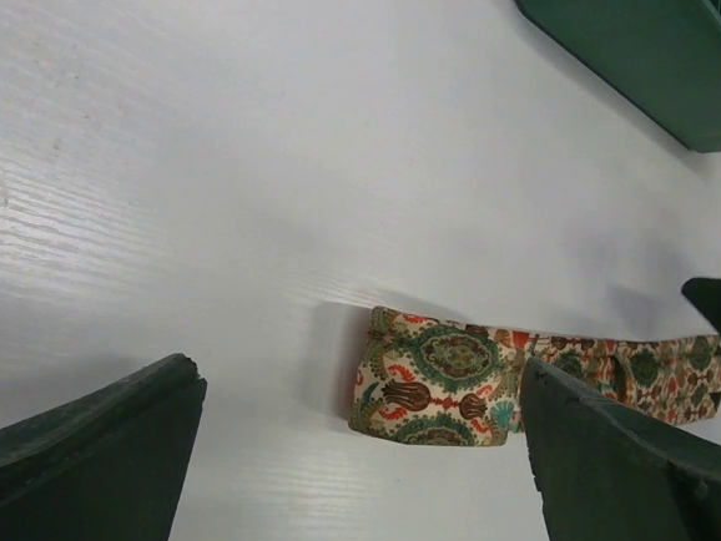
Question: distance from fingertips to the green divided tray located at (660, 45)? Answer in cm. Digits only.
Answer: 27.8

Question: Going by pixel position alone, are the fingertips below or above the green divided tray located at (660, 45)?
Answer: below

